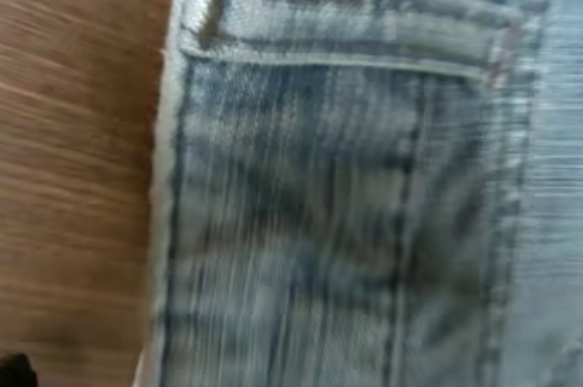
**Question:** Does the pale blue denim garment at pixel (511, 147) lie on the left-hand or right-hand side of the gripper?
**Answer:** Right

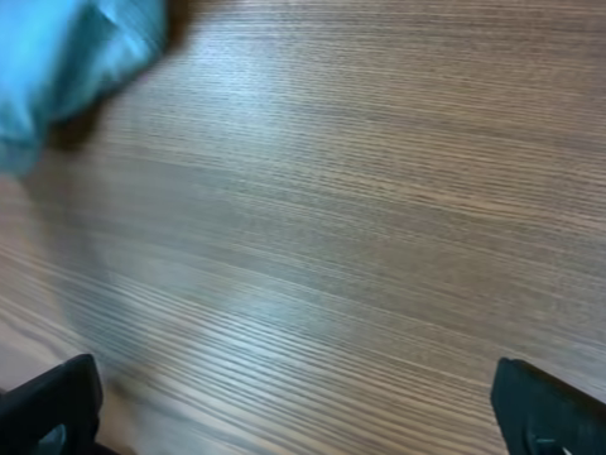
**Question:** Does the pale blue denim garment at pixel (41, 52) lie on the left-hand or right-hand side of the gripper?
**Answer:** Left

